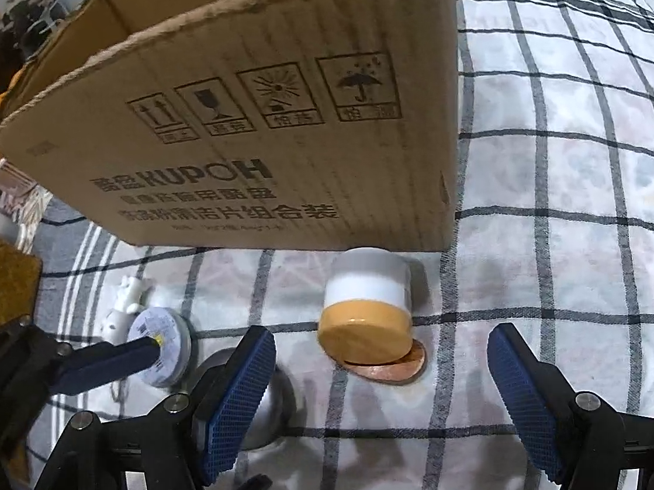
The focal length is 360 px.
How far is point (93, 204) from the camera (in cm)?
15.6
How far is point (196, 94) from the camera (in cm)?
8.3
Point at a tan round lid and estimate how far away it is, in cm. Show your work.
Pixel: (363, 332)
Endpoints: (318, 332), (410, 332)
Apparent size = 410 − 318 = 92 px
Real size ≈ 3.7 cm
Distance = focal length × real size / apparent size = 360 × 3.7 / 92 = 14.5 cm
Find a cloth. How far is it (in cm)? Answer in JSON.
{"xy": [645, 216], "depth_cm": 17.3}
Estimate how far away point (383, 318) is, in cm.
13.4
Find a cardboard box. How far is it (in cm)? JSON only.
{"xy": [256, 84], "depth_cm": 8.0}
